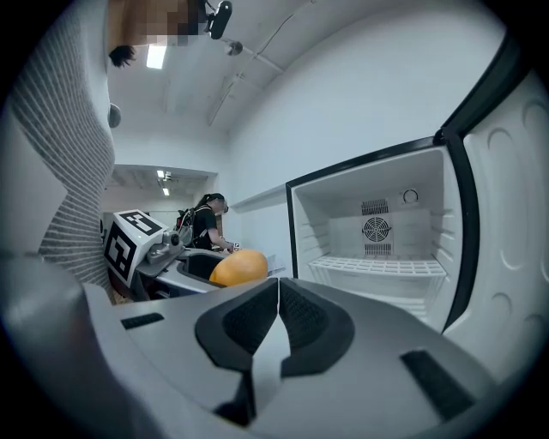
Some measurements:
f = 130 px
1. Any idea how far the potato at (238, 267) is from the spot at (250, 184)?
About 1.686 m.
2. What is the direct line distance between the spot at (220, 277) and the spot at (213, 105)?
About 3.087 m.
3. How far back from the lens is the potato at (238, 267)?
About 0.143 m.
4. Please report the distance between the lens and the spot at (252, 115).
About 1.763 m.
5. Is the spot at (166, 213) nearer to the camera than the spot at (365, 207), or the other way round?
The spot at (365, 207).
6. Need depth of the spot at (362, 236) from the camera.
About 0.408 m.
